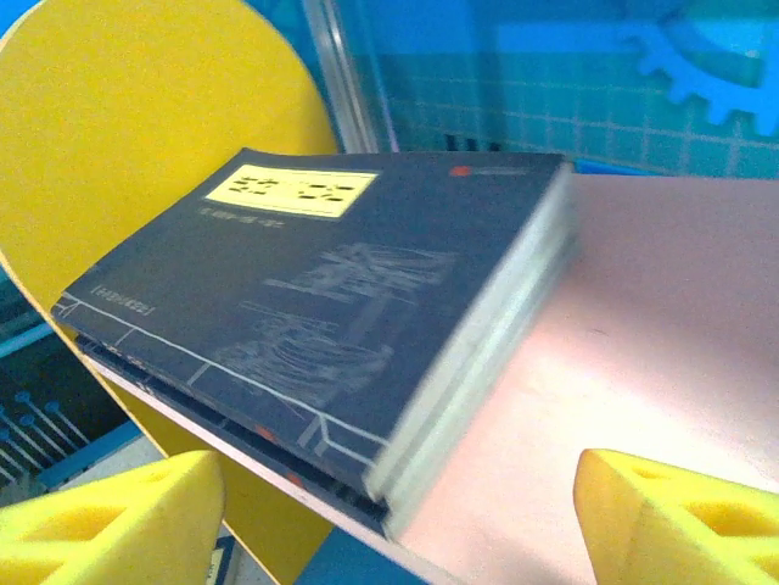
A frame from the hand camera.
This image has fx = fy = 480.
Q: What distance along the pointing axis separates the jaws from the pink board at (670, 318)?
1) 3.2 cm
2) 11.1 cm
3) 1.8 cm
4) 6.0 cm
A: 4
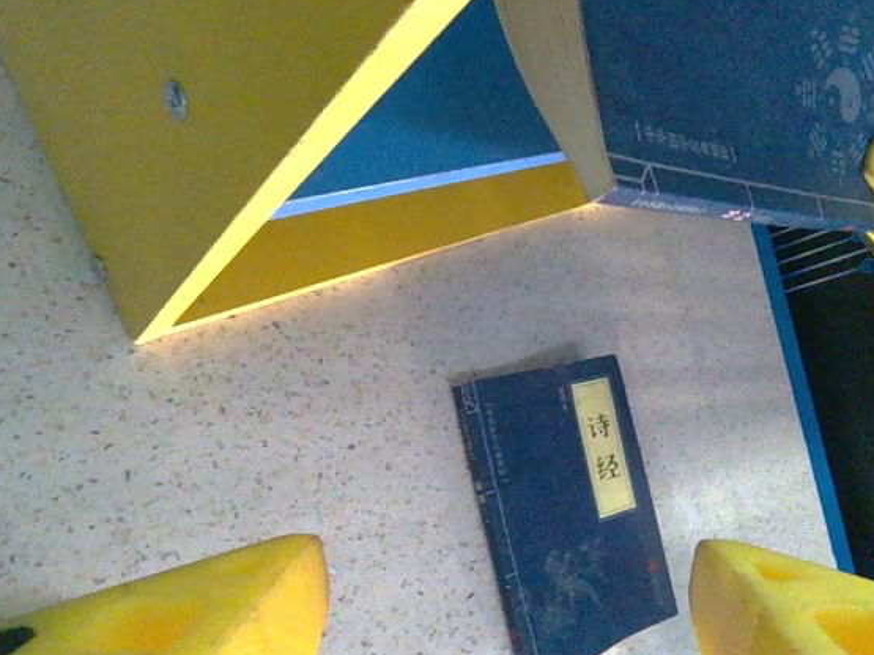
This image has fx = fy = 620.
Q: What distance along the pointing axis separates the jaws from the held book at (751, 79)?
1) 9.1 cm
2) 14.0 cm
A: 2
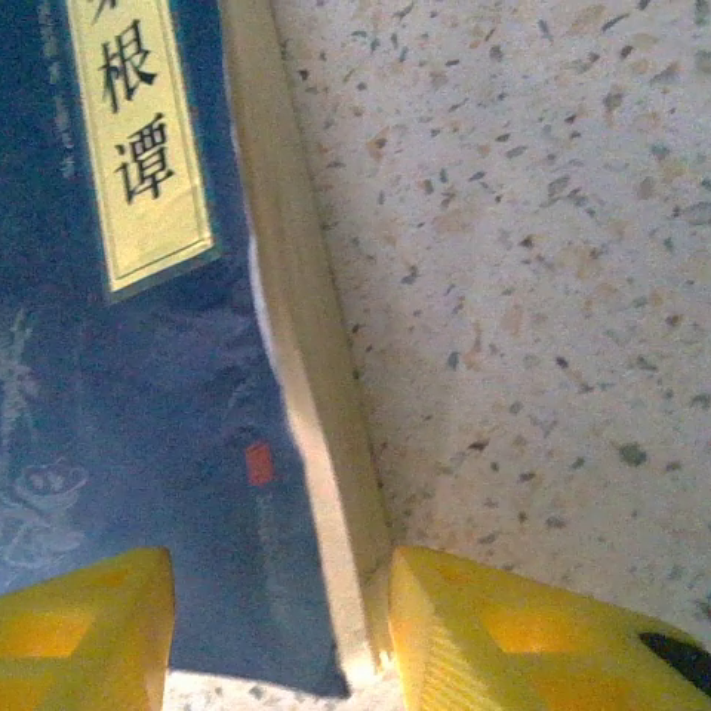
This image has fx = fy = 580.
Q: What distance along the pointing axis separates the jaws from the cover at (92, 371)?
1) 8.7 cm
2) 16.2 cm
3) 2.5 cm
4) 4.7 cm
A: 4
